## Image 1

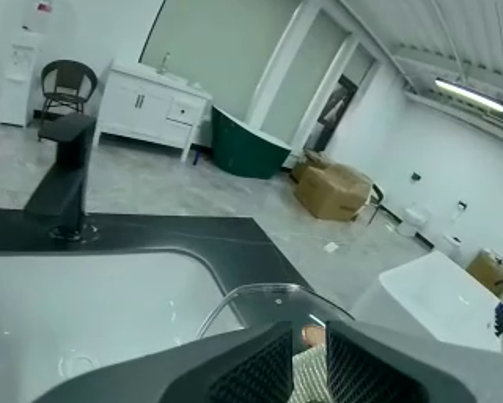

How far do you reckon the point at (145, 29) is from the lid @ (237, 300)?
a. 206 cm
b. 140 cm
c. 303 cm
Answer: c. 303 cm
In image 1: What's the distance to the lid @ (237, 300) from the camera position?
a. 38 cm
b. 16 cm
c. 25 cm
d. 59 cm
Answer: a. 38 cm
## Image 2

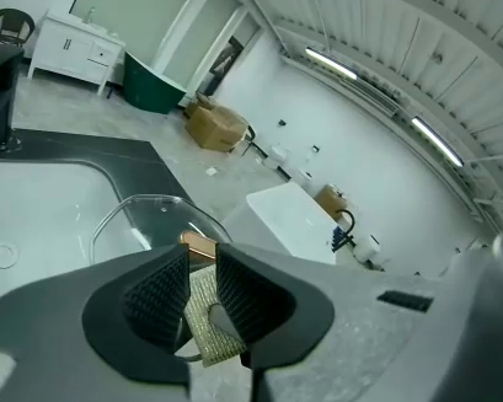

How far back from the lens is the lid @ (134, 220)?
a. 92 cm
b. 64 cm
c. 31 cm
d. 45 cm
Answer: c. 31 cm
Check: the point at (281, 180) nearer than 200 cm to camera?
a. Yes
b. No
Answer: b. No
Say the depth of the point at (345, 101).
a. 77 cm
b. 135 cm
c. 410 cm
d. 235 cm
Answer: c. 410 cm
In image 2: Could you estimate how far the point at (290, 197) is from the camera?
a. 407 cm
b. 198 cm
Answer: b. 198 cm
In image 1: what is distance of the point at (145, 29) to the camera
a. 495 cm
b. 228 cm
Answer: b. 228 cm
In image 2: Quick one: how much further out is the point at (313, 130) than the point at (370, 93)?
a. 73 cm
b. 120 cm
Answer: b. 120 cm
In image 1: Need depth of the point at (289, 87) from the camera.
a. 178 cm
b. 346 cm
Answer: b. 346 cm
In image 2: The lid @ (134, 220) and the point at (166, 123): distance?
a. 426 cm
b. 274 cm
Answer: b. 274 cm
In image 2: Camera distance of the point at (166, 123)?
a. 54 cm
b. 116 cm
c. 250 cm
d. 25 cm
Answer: c. 250 cm
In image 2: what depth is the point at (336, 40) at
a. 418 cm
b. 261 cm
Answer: b. 261 cm
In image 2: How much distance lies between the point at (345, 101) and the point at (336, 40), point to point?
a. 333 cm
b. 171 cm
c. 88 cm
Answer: b. 171 cm
